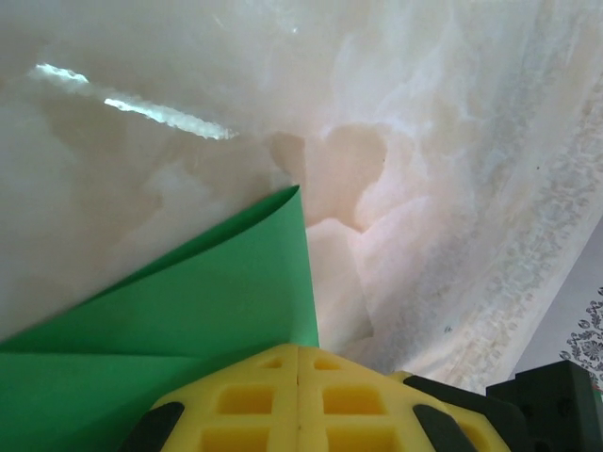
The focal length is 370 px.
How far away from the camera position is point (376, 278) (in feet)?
0.403

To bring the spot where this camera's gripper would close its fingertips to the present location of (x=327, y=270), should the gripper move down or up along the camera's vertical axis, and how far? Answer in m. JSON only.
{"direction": "up", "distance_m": 0.023}

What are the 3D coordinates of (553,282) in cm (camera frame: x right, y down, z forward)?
(31.6, 6.6, 45.0)

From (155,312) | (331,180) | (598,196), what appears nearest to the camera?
(155,312)

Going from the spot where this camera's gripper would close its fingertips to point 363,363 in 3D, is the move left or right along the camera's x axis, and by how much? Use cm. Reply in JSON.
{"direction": "right", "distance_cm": 2.6}

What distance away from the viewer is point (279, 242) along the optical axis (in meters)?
0.077

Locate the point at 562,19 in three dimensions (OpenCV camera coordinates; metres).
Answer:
(0.099, -0.078, 0.137)

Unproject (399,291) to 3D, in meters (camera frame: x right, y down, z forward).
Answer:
(0.040, 0.024, 0.141)

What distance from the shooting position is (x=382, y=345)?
0.501 ft

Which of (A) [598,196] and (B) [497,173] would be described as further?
(A) [598,196]

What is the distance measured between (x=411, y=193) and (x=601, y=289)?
64.8 centimetres

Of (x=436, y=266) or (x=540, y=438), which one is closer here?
(x=540, y=438)

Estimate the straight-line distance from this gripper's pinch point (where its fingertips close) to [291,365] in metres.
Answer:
0.016

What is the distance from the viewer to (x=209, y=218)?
2.66 inches

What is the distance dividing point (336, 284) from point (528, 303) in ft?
1.185

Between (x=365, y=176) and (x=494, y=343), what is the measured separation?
0.319 metres

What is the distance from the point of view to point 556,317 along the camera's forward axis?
23.91 inches

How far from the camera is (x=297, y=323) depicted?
8.9 centimetres

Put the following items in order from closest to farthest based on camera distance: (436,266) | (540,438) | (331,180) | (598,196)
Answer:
1. (331,180)
2. (540,438)
3. (436,266)
4. (598,196)

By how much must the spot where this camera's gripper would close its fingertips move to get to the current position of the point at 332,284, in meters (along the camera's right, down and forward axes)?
(0.010, -0.018, 0.012)

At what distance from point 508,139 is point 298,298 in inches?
4.74

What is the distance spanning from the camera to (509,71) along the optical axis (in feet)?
0.410

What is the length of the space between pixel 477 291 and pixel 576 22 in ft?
0.458

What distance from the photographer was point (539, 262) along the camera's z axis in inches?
12.60

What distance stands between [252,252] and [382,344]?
9.9cm

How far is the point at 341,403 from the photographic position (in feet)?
0.240
